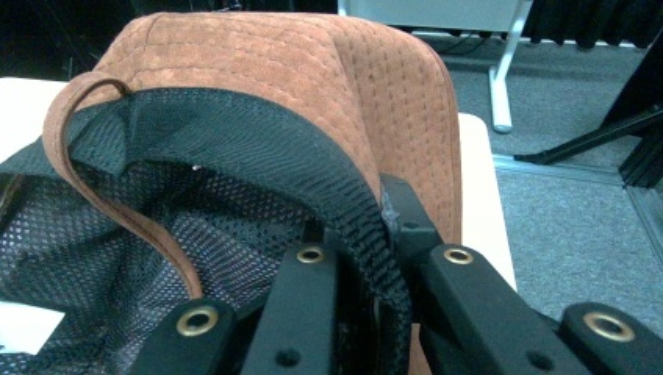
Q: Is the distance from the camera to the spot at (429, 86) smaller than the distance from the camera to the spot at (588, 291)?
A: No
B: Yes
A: B
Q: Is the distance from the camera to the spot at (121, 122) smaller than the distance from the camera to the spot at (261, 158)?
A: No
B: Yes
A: A
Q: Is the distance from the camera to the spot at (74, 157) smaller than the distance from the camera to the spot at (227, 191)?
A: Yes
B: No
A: A
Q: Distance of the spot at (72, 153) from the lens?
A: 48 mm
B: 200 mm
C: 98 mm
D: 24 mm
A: C
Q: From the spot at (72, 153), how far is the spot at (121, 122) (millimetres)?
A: 16 mm
